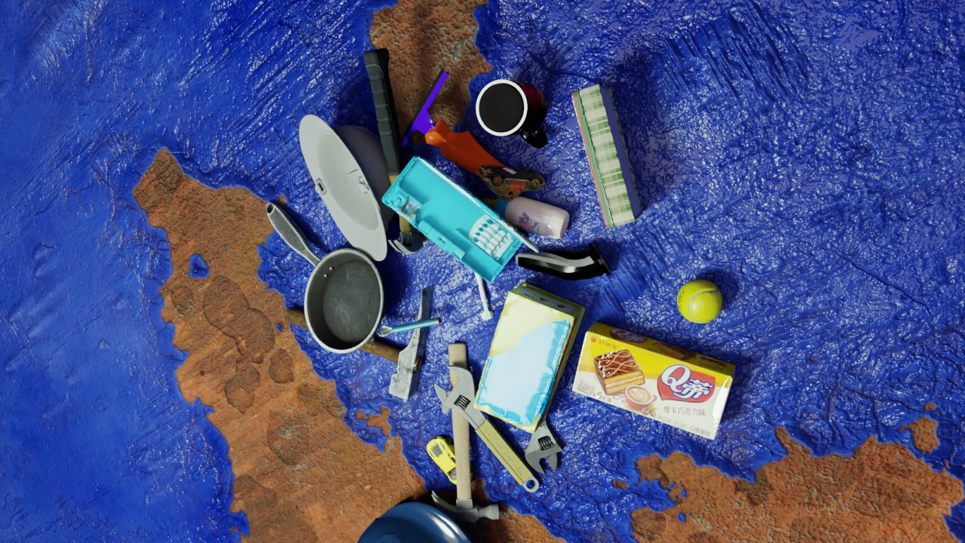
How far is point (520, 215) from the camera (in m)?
1.097
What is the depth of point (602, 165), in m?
0.998
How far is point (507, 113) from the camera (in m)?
1.027
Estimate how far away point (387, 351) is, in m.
1.284
